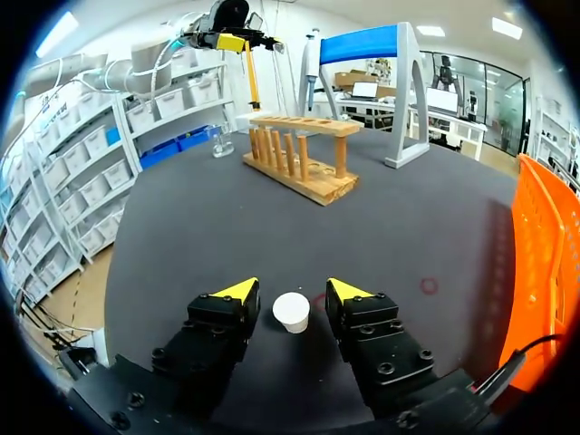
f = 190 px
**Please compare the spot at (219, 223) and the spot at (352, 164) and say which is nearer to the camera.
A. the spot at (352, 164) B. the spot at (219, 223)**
B. the spot at (219, 223)

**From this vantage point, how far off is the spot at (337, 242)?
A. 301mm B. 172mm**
B. 172mm

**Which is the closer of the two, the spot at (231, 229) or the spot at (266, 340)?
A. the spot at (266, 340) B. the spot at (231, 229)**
A. the spot at (266, 340)

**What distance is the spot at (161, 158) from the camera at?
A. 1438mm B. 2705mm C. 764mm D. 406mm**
A. 1438mm

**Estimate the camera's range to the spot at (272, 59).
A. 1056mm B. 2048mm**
B. 2048mm

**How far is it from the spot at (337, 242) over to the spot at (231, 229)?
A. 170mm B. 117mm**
B. 117mm

